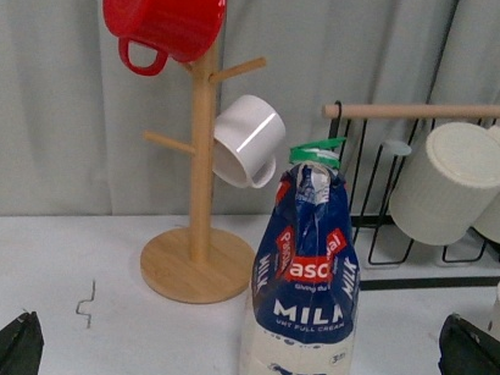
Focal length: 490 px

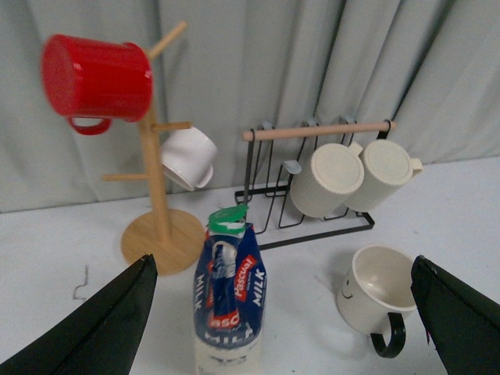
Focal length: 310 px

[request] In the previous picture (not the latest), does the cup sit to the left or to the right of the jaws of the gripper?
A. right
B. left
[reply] B. left
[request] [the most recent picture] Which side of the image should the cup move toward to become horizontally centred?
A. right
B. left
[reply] B. left
